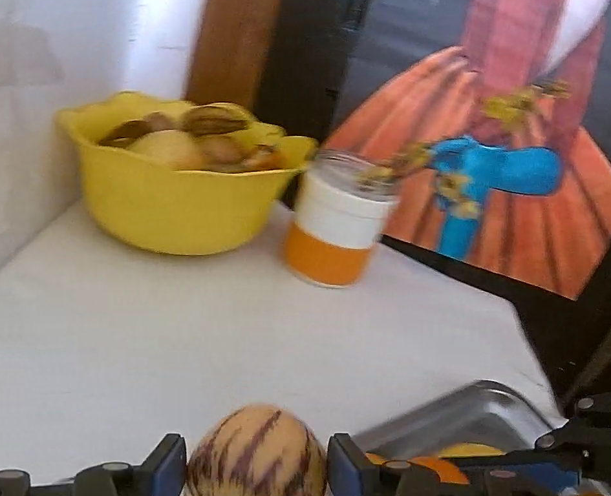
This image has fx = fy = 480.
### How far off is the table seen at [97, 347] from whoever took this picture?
277 mm

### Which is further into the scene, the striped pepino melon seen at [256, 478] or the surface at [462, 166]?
the surface at [462, 166]

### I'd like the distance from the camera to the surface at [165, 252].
395 mm

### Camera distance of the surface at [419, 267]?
535 mm

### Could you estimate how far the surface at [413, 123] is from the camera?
727 mm

